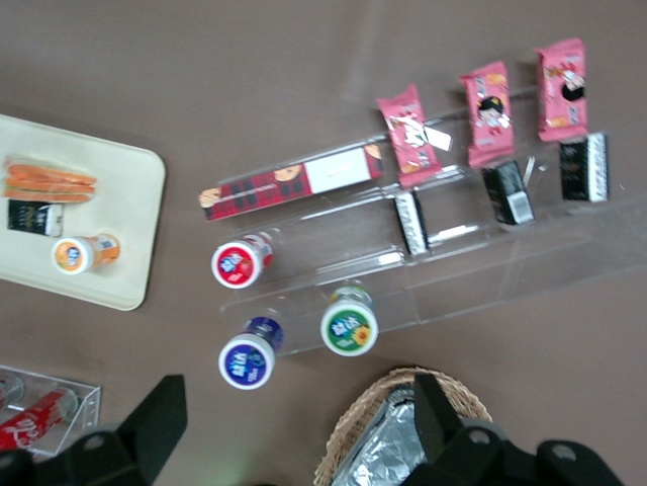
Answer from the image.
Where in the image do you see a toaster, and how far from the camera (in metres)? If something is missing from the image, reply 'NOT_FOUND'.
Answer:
NOT_FOUND
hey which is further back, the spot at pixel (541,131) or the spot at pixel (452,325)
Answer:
The spot at pixel (452,325).
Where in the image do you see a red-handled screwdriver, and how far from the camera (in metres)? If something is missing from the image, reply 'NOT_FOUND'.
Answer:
NOT_FOUND
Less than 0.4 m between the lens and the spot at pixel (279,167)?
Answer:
No.
